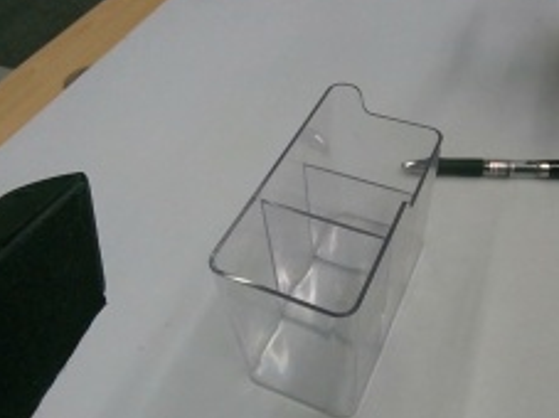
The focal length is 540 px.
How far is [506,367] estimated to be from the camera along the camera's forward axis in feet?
0.89

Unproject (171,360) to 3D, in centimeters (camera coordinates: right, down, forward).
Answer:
(-5.9, 8.3, 29.7)

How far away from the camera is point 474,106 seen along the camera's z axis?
41.1cm

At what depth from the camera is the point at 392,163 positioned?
0.955 ft

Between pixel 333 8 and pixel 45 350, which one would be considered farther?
pixel 333 8

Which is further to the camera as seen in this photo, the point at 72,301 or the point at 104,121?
the point at 104,121

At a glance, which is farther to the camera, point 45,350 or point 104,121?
point 104,121

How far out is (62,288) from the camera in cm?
7.9

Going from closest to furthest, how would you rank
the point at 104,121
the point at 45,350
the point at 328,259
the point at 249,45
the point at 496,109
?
the point at 45,350, the point at 328,259, the point at 496,109, the point at 104,121, the point at 249,45

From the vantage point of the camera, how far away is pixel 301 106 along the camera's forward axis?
1.419ft

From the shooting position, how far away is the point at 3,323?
67 millimetres

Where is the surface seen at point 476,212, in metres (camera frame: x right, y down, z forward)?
(0.129, 0.002, 0.342)

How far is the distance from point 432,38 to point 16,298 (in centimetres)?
47.5

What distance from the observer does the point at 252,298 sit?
0.21m

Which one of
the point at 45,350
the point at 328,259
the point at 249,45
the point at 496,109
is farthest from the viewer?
the point at 249,45

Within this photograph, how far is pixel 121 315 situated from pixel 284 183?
141 mm

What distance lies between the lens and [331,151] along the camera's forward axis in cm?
28.3

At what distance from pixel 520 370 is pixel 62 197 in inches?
10.31

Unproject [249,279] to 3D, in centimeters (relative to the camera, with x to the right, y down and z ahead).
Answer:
(-1.2, 3.1, 23.6)

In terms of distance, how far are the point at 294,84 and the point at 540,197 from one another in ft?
0.71

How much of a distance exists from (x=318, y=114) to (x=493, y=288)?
0.475ft

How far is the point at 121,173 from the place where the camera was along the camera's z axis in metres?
0.40

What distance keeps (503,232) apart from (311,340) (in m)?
0.18
